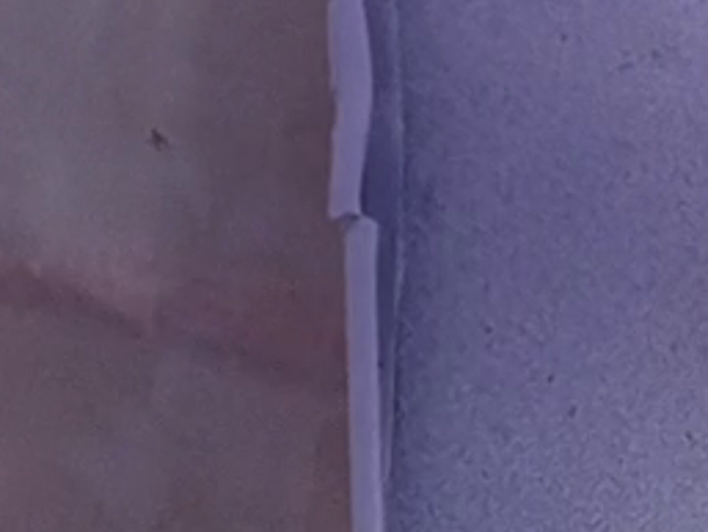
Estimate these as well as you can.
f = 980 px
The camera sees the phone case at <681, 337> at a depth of 10.0 centimeters.
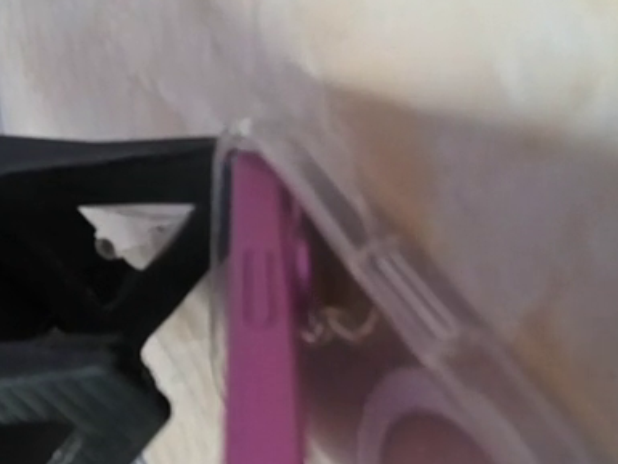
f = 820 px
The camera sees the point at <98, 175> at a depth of 16.8 centimeters.
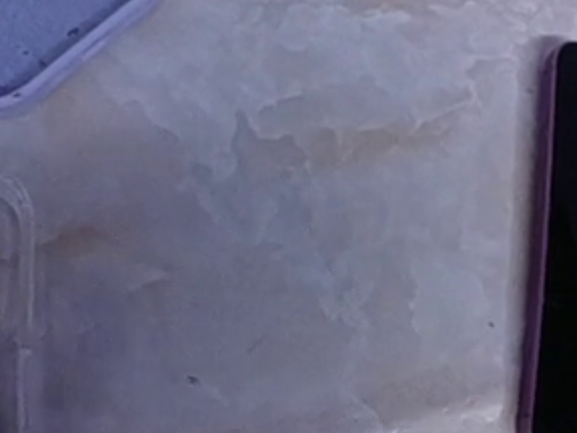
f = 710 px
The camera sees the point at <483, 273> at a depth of 21.1 centimeters.
